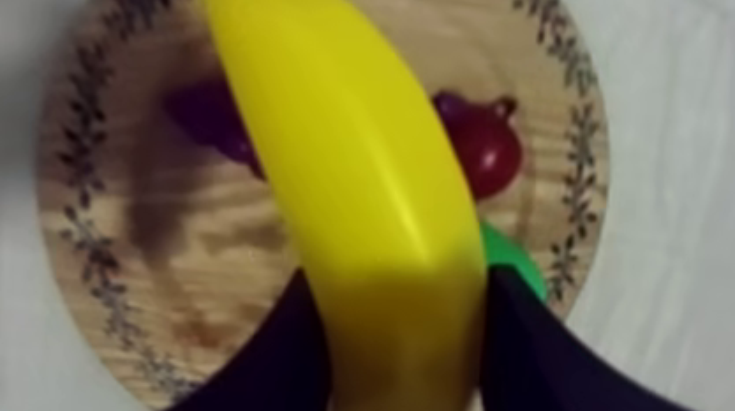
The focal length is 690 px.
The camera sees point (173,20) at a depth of 32.5 centimetres.
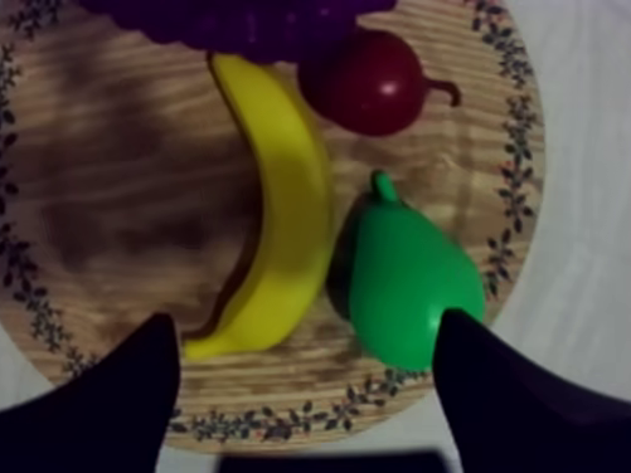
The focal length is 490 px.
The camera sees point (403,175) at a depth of 26.1 centimetres.
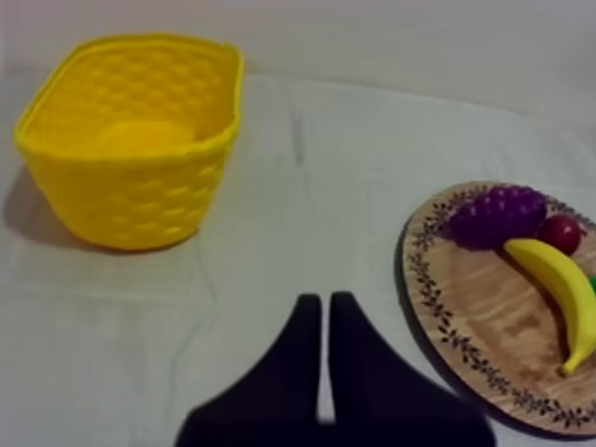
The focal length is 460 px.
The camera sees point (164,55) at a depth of 48.5 centimetres.
